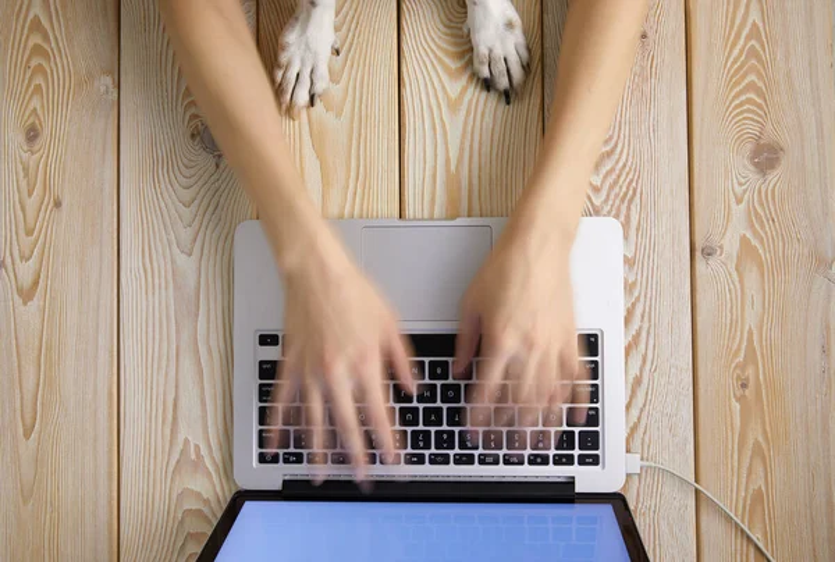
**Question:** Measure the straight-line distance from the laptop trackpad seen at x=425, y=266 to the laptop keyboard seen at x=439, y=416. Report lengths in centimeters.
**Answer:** roughly 12.5 cm

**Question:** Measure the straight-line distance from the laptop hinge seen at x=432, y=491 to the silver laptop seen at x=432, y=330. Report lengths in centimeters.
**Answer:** roughly 13.3 cm

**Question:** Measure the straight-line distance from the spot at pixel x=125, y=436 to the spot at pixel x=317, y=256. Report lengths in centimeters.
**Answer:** roughly 24.3 cm

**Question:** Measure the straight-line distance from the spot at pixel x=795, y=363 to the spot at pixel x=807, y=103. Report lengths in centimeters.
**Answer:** roughly 22.8 cm

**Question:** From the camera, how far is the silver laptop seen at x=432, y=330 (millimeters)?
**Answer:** The camera is 901 mm from the silver laptop seen at x=432, y=330.

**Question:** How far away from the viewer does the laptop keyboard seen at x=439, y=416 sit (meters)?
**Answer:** Looks like 0.898 m.

